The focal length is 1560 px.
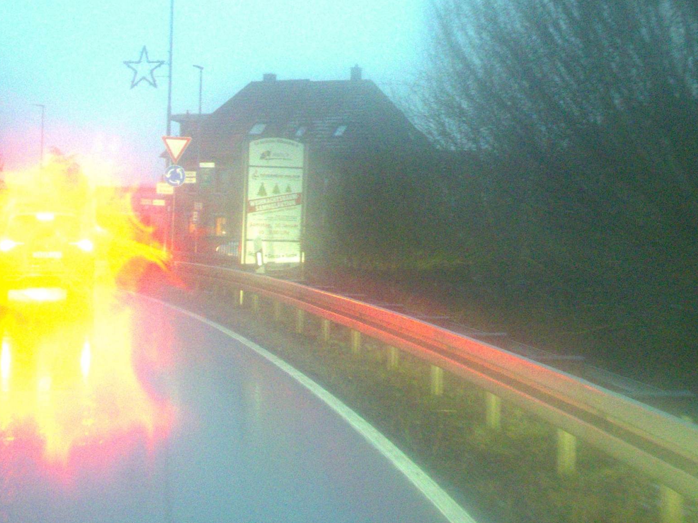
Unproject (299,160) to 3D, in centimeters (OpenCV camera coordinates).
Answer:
(-89, -179, 2786)

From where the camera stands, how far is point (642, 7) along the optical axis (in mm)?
14909

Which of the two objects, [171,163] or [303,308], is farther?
[171,163]

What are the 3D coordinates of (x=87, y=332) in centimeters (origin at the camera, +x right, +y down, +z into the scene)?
(-476, 128, 2846)

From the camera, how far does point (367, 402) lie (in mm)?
13321

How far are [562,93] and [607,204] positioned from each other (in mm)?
1314

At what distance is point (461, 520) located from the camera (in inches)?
316

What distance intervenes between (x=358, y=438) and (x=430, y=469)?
7.14ft

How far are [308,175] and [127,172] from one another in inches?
603

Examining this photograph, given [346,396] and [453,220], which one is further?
[453,220]

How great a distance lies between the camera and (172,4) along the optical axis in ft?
137

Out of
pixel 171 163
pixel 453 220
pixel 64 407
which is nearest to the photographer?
pixel 453 220

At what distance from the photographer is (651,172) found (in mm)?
15014

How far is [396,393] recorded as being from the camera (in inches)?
551

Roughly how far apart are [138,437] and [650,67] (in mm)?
30720

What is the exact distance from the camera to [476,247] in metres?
22.8

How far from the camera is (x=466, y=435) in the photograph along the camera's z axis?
11.5m

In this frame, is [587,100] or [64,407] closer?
[587,100]

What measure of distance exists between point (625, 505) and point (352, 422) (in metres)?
4.13

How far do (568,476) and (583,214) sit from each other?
533 cm

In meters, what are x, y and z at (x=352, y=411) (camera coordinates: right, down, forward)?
(0.03, 1.21, 12.62)

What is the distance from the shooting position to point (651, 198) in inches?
561

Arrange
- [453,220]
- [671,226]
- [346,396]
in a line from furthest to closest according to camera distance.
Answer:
[453,220] > [671,226] > [346,396]
